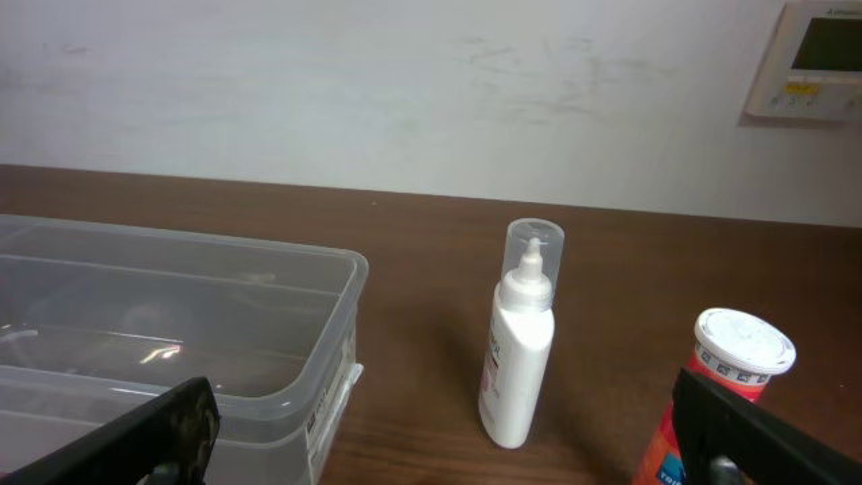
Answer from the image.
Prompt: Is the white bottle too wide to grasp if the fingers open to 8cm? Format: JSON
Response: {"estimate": false}

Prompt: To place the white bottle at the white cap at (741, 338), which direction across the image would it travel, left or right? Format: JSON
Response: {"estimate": "right"}

